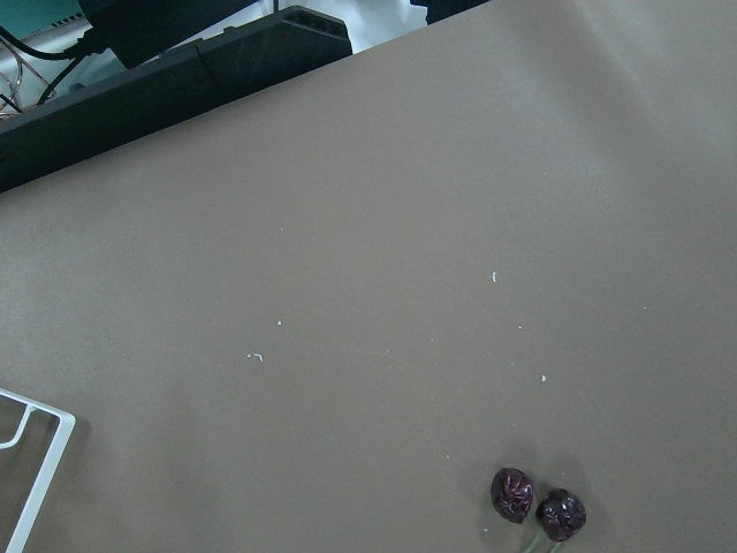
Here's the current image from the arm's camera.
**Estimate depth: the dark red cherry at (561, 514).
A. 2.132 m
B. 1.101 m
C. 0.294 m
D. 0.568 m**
C.

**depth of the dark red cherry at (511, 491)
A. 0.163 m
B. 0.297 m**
B.

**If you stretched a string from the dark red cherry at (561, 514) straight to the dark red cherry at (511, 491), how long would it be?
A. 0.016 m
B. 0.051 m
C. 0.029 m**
C.

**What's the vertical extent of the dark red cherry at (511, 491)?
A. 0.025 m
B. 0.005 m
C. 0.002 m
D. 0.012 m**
A.

